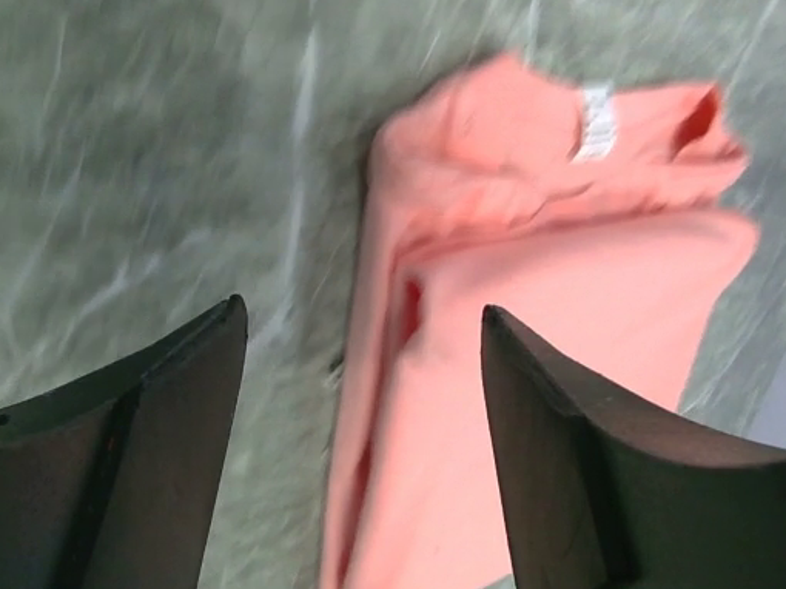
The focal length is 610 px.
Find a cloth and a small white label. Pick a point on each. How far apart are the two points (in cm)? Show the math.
Cloth: pixel (540, 198), depth: about 25.8 cm
Small white label: pixel (598, 136), depth: about 26.4 cm
Gap in the image plane: about 3.9 cm
Depth gap = 26.4 - 25.8 = 0.6 cm
Distance = sqrt(gap in the image plane^2 + depth gap^2) = sqrt(3.9^2 + 0.6^2) = 3.9 cm
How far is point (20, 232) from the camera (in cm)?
14.9
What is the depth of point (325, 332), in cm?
22.4
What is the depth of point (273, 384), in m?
0.217
